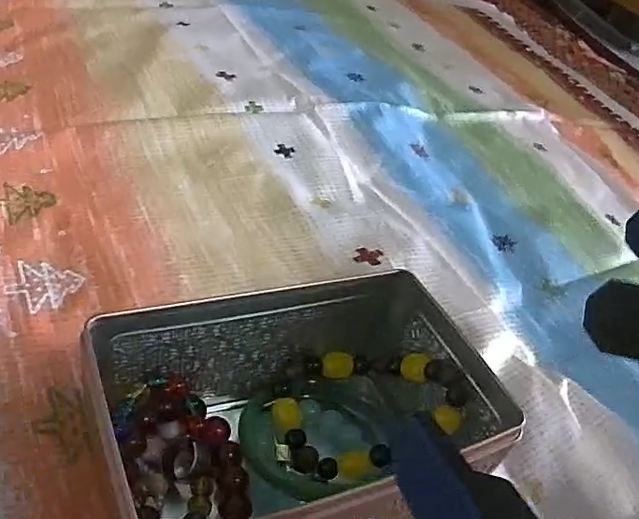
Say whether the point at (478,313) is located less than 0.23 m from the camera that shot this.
No

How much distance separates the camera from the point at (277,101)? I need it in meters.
0.476 m

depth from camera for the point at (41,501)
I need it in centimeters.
19.0 cm

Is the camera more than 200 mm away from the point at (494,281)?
Yes

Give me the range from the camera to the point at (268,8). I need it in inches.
25.8 in

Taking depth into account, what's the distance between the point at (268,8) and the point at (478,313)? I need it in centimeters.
48.1 cm

